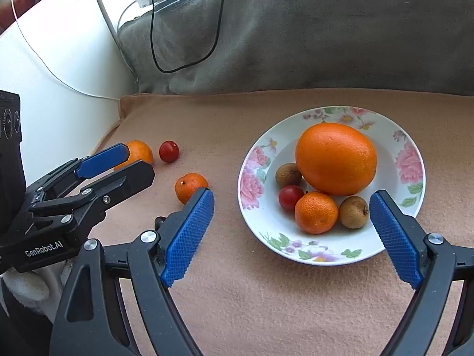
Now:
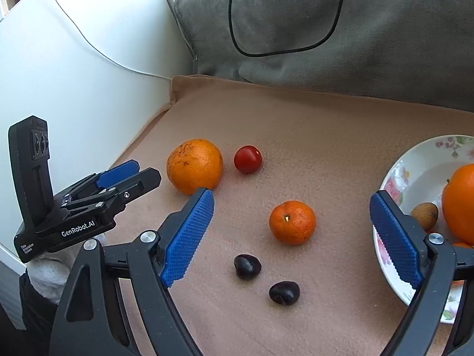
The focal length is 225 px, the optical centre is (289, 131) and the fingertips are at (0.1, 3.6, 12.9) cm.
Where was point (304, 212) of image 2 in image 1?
[196, 179]
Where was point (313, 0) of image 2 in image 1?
[204, 22]
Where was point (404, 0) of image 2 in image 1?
[261, 8]
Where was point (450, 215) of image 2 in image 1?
[302, 169]
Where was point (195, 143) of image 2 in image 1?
[131, 142]
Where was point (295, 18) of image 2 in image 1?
[195, 38]
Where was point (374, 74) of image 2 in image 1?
[256, 72]
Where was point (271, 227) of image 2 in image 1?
[176, 194]
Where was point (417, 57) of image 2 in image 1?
[281, 50]
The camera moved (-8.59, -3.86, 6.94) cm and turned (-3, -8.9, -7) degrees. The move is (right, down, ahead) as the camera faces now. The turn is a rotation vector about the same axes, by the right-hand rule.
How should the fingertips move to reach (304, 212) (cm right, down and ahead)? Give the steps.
Same point in image 1: (196, 179)
Lens distortion: too large to triangulate
Estimated depth: about 18.1 cm
Right of the camera: about 1.3 cm
Down from the camera: about 6.9 cm
Offset = (right, down, depth) - fingertips = (1.3, 6.9, 18.1) - (0.1, 3.6, 12.9) = (1.2, 3.3, 5.2) cm
Would closing now pinch that exact spot? no
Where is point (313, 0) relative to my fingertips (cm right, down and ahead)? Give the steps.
Same point in image 1: (204, 22)
Lens distortion: too large to triangulate
Estimated depth: about 22.2 cm
Right of the camera: about 2.7 cm
Down from the camera: about -14.7 cm
Offset = (right, down, depth) - fingertips = (2.7, -14.7, 22.2) - (0.1, 3.6, 12.9) = (2.6, -18.3, 9.3) cm
Would closing now pinch that exact spot? no
